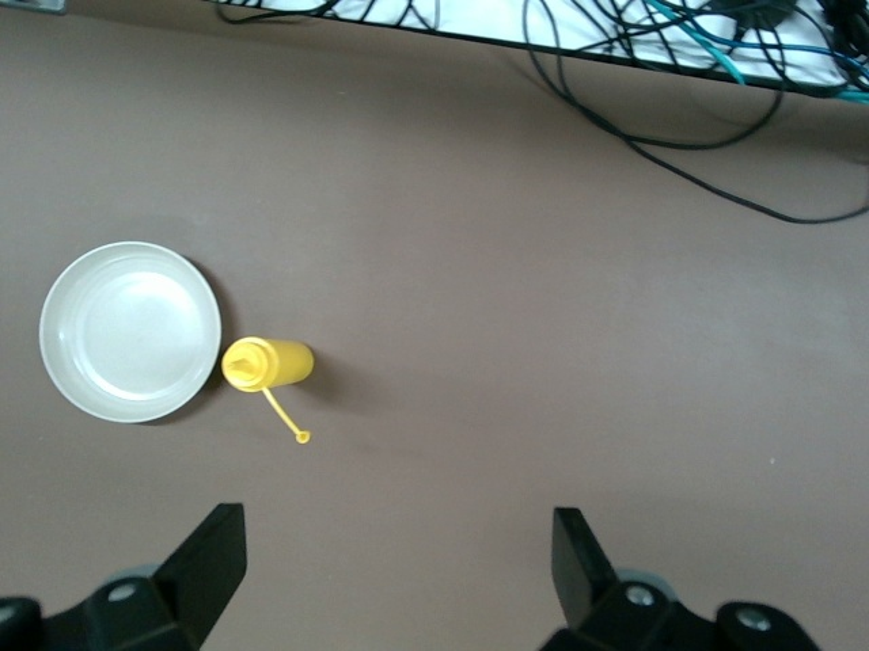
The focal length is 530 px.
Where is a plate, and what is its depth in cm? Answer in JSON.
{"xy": [131, 315], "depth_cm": 59.0}
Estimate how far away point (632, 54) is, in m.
0.604
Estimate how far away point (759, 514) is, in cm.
58.2
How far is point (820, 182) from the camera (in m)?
0.595
